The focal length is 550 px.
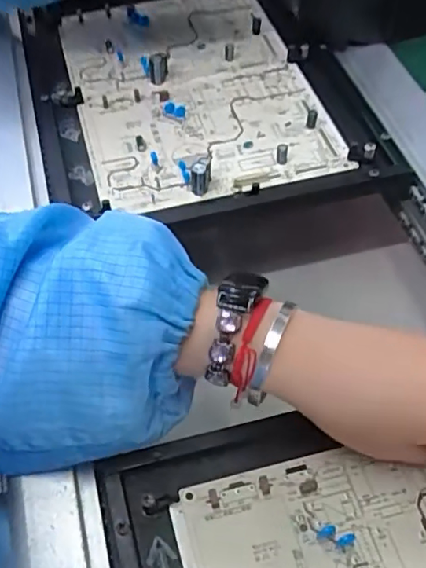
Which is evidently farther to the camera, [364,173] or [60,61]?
[60,61]

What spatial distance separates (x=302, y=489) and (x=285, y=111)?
32.7cm

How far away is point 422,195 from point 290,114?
131mm

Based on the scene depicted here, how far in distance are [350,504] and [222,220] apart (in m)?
0.23

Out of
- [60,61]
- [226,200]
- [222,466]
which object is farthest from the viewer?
[60,61]

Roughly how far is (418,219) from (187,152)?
0.618 ft

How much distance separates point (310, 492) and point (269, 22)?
0.47m

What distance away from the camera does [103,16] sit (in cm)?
58.8

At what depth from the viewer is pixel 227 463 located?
0.962 ft

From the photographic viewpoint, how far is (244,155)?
457mm

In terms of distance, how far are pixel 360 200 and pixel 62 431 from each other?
29.1 centimetres

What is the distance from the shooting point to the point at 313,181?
44.0 centimetres

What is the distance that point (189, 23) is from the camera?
0.59 meters

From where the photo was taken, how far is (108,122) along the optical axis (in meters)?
0.48

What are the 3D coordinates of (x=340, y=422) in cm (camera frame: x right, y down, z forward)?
(6.0, 6.7, 25.8)

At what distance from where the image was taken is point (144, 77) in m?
0.52

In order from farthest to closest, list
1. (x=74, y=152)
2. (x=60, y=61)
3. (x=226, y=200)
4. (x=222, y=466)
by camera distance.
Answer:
(x=60, y=61)
(x=74, y=152)
(x=226, y=200)
(x=222, y=466)

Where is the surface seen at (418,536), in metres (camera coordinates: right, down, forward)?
(0.105, 0.130, 0.271)

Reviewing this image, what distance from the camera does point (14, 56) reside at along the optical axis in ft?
1.72

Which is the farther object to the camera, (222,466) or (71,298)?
(222,466)

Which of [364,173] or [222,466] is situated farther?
[364,173]

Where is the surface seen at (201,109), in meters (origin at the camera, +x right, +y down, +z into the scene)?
(-0.011, -0.144, 0.493)

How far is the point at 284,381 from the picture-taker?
258 millimetres
